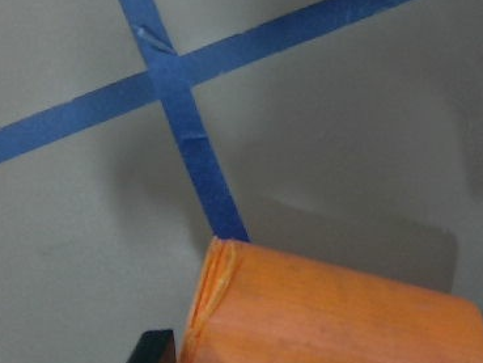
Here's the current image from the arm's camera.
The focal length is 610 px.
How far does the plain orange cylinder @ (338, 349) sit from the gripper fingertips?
0.5 centimetres.

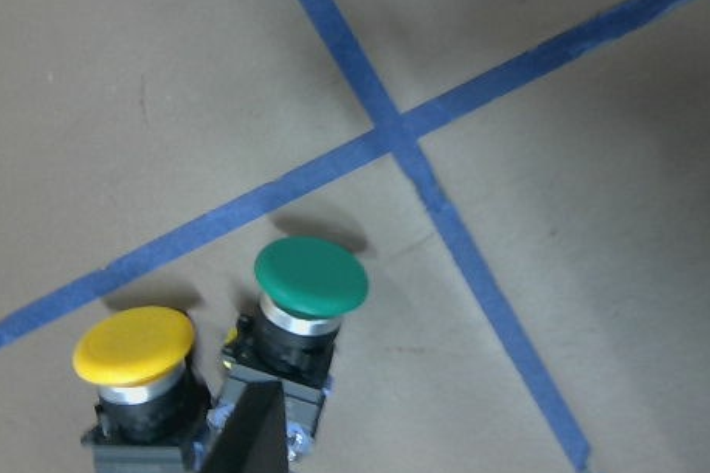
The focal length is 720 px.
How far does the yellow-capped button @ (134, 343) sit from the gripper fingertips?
14.4 centimetres.

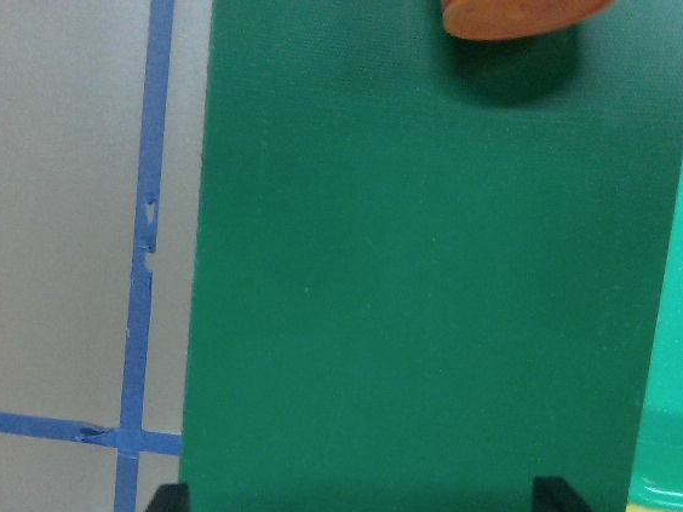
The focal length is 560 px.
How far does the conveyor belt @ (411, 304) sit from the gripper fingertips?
6.1 centimetres.

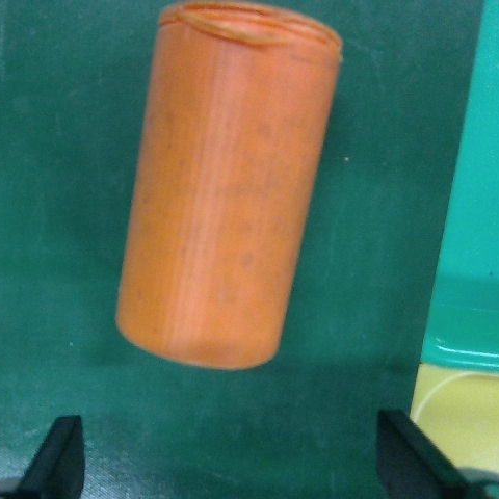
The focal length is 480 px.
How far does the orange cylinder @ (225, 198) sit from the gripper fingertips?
8.4 centimetres.

